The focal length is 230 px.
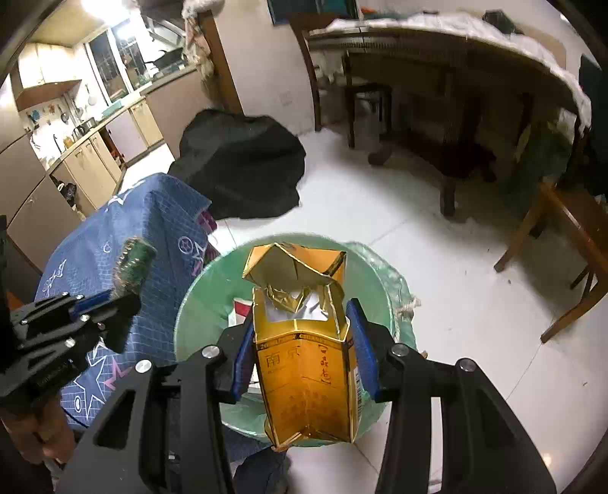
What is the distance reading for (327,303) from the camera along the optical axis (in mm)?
107

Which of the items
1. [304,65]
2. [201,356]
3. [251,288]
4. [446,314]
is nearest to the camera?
[201,356]

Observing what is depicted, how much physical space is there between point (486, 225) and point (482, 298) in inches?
14.80

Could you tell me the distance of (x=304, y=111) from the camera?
58.87 inches

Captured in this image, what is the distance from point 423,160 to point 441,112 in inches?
9.63

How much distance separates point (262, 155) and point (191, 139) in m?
0.482

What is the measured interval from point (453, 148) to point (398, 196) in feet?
1.195

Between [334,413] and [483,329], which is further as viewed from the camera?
[483,329]

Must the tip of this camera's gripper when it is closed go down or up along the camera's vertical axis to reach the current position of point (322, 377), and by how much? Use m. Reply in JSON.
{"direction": "down", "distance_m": 0.021}

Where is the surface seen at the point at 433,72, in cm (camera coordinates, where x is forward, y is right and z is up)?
(43.0, 35.0, 49.4)

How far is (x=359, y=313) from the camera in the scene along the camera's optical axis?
0.327 feet

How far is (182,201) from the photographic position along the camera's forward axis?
1.751ft

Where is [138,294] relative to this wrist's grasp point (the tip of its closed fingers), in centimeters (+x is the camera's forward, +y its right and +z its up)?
(0.6, -12.3, 0.5)

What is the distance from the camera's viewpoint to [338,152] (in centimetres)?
136.0

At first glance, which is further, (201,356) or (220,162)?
(220,162)

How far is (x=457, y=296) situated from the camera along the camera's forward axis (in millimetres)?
659

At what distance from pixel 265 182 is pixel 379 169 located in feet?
2.013

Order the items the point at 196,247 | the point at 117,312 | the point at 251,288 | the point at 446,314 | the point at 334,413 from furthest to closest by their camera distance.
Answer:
the point at 446,314
the point at 196,247
the point at 251,288
the point at 117,312
the point at 334,413

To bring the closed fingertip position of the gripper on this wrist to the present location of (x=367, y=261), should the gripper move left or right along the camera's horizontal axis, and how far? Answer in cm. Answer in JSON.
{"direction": "right", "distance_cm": 6.4}

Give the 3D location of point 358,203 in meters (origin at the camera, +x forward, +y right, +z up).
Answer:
(1.033, 0.237, 0.218)

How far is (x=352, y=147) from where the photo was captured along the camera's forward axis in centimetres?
136.6

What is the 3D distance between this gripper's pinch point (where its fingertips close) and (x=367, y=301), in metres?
0.143

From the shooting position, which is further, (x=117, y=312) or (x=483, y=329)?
(x=483, y=329)

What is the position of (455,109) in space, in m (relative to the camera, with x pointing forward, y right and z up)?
(0.664, 0.598, 0.569)

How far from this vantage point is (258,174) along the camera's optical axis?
1134 mm

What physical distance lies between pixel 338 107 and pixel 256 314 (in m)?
1.879

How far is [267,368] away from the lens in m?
0.091
